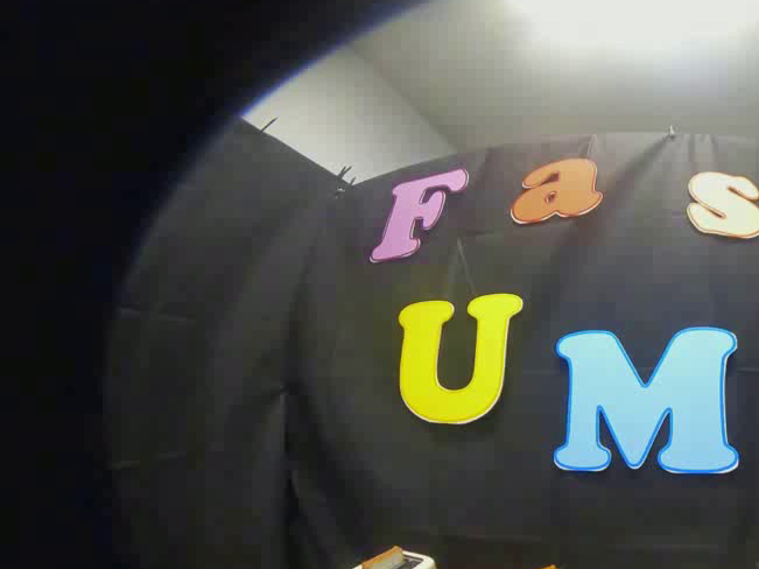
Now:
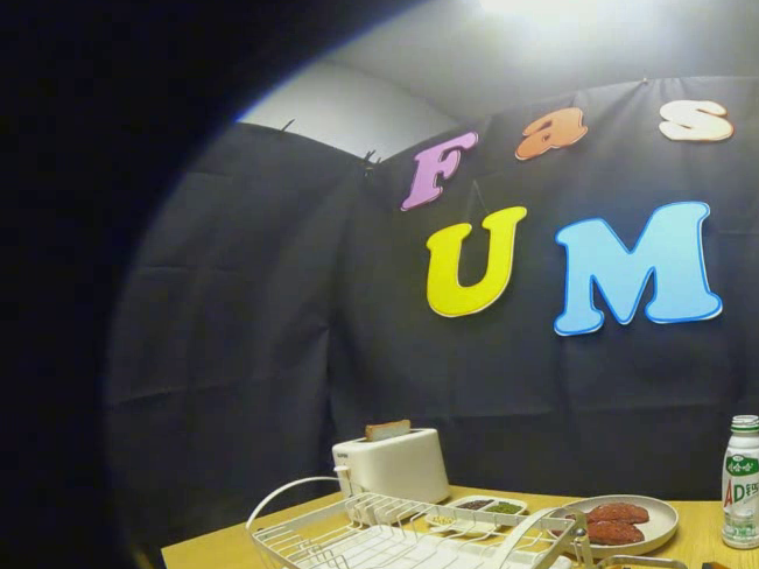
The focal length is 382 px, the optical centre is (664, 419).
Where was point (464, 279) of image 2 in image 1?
[446, 378]
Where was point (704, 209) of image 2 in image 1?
[730, 341]
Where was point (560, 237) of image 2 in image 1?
[562, 347]
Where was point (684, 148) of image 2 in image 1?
[711, 244]
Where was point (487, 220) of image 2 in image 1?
[474, 305]
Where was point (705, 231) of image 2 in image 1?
[729, 369]
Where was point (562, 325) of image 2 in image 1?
[563, 458]
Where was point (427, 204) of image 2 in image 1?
[401, 259]
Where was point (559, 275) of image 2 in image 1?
[560, 396]
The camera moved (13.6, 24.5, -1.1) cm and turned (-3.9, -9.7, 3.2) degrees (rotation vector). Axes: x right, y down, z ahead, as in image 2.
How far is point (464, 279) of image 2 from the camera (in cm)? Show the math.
Match in image 1: (446, 378)
Lens distortion: too large to triangulate
Depth ≈ 73.7 cm
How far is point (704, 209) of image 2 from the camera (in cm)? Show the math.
Match in image 1: (730, 341)
Lens distortion: too large to triangulate
Depth ≈ 64.1 cm
